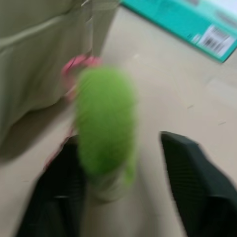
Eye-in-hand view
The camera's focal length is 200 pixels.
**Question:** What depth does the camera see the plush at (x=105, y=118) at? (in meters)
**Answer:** 0.060 meters

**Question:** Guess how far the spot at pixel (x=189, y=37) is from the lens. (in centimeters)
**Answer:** 33.6 centimeters

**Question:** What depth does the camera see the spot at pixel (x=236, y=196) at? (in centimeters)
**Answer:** 6.6 centimeters

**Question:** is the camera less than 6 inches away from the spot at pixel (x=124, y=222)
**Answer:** yes

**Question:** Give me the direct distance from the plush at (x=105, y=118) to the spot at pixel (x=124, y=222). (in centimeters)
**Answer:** 7.1 centimeters

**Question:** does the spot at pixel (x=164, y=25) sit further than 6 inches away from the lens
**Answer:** yes

